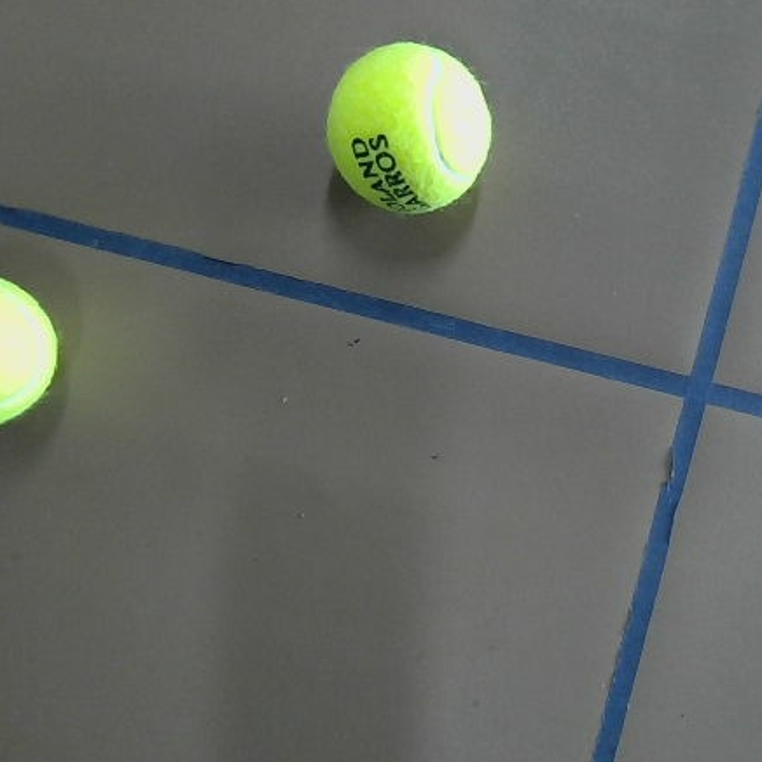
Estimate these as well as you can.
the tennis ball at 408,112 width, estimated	0.066 m
